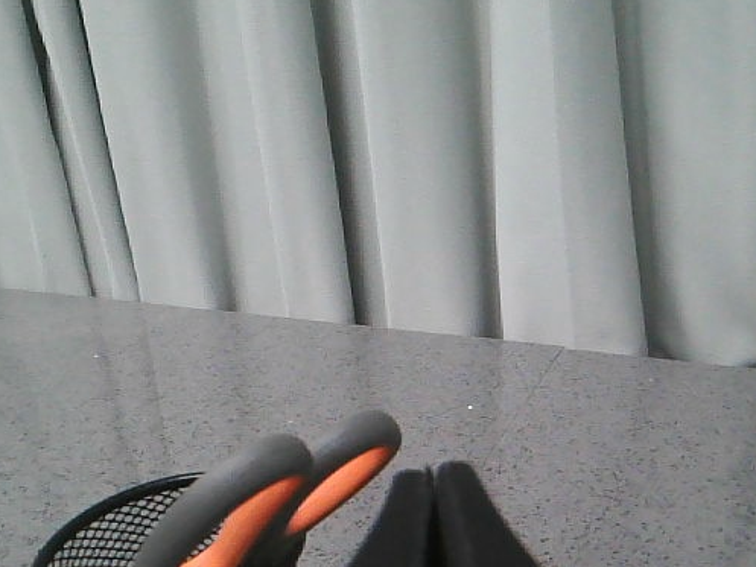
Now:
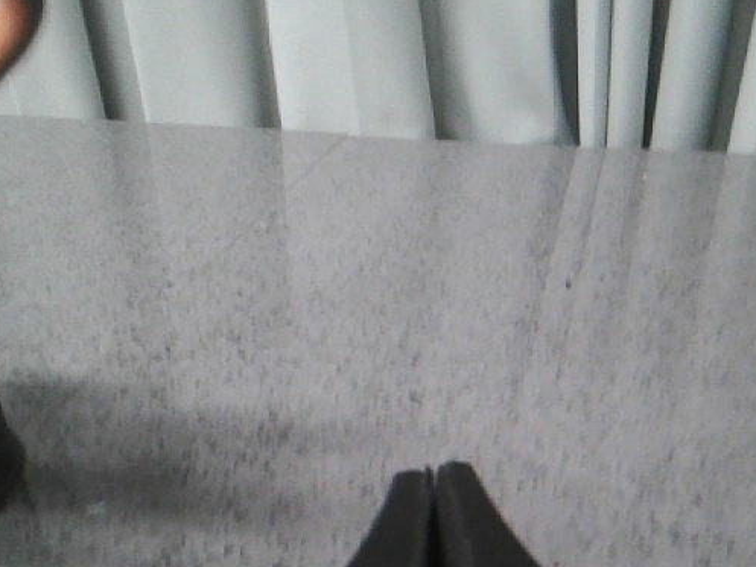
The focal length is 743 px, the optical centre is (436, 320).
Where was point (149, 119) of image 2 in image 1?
[391, 325]
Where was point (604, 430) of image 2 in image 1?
out of view
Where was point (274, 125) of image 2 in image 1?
[497, 335]
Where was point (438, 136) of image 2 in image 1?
[652, 351]
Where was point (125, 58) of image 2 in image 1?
[375, 274]
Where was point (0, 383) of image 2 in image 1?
out of view
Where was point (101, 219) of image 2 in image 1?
hidden
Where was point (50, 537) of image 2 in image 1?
out of view
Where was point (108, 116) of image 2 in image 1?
[356, 321]
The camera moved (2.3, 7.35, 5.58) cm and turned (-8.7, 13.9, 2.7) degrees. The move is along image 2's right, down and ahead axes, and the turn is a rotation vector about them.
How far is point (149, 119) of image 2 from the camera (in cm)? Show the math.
In image 1: (391, 325)
Lens distortion: small
Corrected for the turn = (391, 325) rotated by (8.7, -13.9, -2.7) degrees = (199, 215)
Parallax in y = 215 - 119 = 96 px
Pixels from centre = 215 - 320 = -105 px
Depth = (focal length * move down - pixels from centre * move ahead) / parallax = (743 * 7.35 - (-105) * 5.58) / 96 = (5461.05 - (-585.9)) / 96 = 6046.95 / 96 = 63.0 cm
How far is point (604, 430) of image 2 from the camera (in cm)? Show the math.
In image 1: out of view, so can't triangulate
Estimated depth: about 25.6 cm
